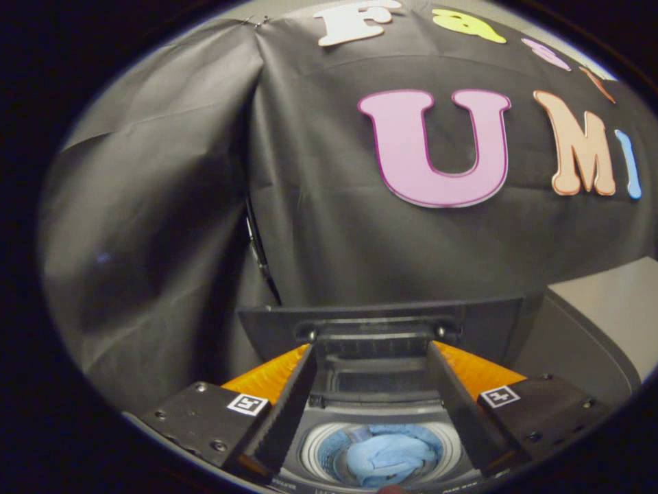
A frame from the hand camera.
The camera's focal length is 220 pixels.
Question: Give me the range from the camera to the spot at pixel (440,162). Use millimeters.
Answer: Estimated at 375 millimeters.

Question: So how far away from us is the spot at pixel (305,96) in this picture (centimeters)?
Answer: The depth is 38.8 centimeters.

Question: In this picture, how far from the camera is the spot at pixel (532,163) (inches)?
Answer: It's 11.4 inches away.

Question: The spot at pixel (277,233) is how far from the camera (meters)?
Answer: Depth: 0.449 meters.

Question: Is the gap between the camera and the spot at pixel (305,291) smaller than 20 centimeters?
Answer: no

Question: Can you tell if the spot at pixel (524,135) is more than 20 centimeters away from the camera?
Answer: yes

